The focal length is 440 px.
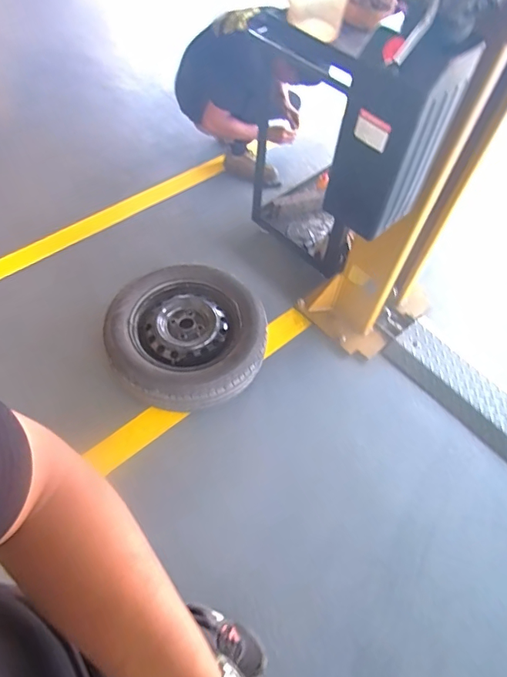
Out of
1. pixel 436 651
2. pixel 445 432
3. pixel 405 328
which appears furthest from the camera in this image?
pixel 405 328

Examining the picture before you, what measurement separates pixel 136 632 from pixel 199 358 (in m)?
1.168

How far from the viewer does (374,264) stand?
1.529 meters

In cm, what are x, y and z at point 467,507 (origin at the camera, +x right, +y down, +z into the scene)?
(65.8, 52.1, 134.6)

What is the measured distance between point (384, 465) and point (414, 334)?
0.527 m

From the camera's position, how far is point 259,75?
5.595 ft

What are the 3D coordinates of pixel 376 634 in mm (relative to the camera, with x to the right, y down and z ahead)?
(336, 807, 1195)

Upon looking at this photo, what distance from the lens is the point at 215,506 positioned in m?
1.429

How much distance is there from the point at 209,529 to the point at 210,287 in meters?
0.817

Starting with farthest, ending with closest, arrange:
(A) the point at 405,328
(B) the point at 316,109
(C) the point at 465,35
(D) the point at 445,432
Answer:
(B) the point at 316,109 > (A) the point at 405,328 > (D) the point at 445,432 > (C) the point at 465,35

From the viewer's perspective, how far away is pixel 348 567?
50.89 inches

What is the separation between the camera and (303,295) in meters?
1.821

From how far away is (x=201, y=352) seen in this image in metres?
1.491

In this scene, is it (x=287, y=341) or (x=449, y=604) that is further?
(x=287, y=341)

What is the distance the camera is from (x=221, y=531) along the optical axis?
1392mm

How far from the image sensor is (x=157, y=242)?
6.314 ft

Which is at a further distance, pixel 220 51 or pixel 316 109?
pixel 316 109

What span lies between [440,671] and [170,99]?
104.51 inches

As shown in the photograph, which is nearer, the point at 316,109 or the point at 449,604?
the point at 449,604

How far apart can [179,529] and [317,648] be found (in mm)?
511

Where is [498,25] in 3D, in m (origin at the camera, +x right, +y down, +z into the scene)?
(0.428, -0.548, 0.765)

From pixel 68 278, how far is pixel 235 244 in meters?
0.721

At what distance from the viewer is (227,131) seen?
1.929m
